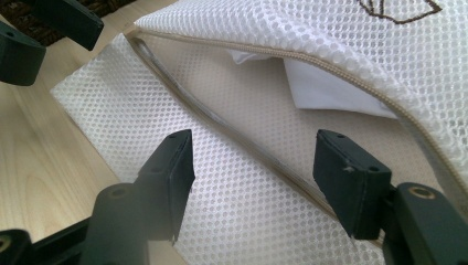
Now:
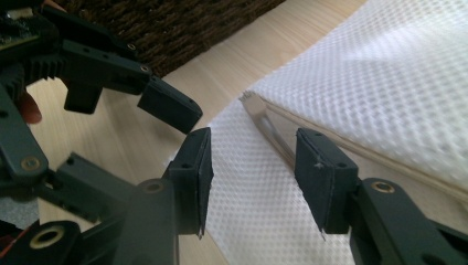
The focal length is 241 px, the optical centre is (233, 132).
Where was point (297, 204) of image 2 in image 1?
[178, 122]
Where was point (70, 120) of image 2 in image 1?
out of view
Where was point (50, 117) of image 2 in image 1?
out of view
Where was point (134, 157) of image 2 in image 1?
[31, 103]
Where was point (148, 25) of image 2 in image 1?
out of view
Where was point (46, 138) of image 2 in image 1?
out of view
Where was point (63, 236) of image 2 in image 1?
on the gripper
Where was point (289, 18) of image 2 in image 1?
out of view
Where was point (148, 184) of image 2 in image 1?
on the gripper
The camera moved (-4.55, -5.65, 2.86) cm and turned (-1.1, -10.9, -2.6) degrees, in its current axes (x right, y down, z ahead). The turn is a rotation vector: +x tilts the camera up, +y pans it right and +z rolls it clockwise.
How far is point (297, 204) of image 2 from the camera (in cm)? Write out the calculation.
Match in image 1: (178, 122)
Lens distortion: small
With the camera's turn undone = (178, 122) rotated by (1.1, 10.9, 2.6) degrees = (225, 116)
Shift in y = 116 - 204 = -88 px
Pixels from centre = 116 - 132 = -16 px
Depth = (focal length * move down - pixels from centre * move ahead) / shift = (241 * (-5.65) - (-16) * 2.86) / (-88) = (-1361.65 - (-45.76)) / (-88) = -1315.89 / (-88) = 15.0 cm
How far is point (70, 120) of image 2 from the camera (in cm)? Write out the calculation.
Match in image 1: out of view, so can't triangulate
Estimated depth ≈ 24.7 cm
